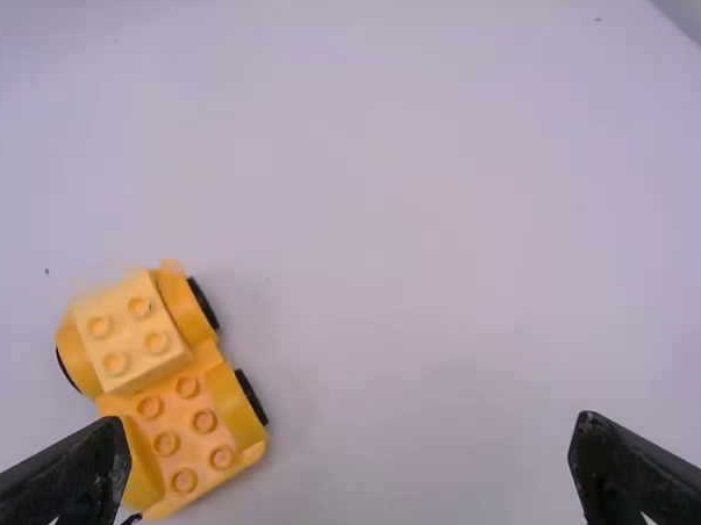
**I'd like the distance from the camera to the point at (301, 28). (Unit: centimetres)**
Depth: 29.9 centimetres.

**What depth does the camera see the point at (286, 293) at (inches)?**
8.9 inches, roughly.

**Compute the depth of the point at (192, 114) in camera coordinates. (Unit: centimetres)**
It's roughly 26.4 centimetres from the lens.

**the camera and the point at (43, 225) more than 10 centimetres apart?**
yes

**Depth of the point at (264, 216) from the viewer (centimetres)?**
About 24.2 centimetres from the camera.

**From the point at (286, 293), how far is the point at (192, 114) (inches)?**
About 4.9 inches, straight-line.

